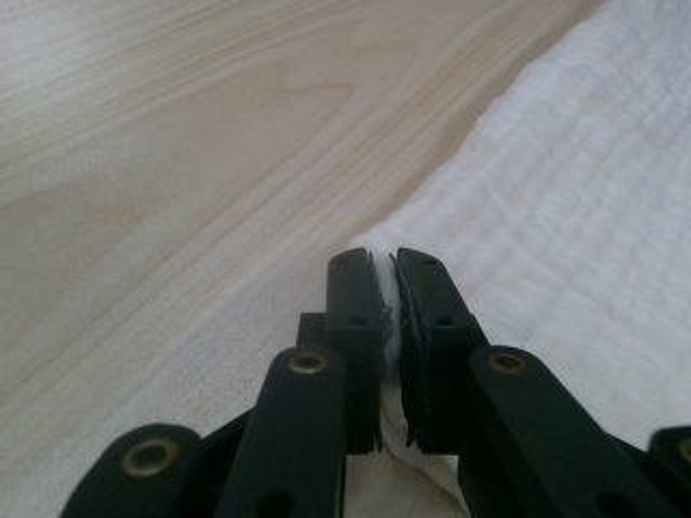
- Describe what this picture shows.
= A black robotic gripper is pinching the edge of a white, crinkled cloth lying on a light wooden surface.
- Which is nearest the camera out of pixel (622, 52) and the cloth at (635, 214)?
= cloth at (635, 214)
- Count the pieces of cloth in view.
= There is one piece of cloth.
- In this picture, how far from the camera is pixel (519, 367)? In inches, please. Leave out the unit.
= 2.7
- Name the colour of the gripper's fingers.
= Black
